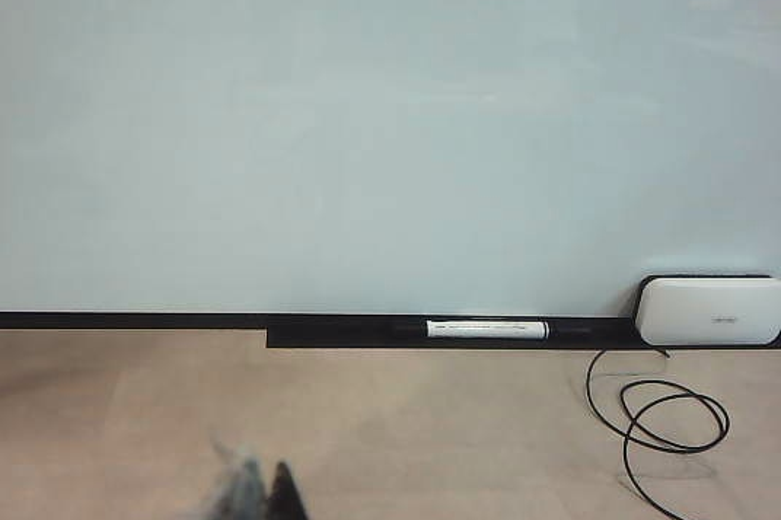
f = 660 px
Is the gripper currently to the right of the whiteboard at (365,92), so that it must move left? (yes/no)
no
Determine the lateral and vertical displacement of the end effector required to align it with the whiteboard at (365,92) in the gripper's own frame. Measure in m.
0.034 meters to the right; 0.078 meters down
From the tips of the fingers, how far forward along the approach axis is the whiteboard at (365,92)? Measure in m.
about 0.422 meters
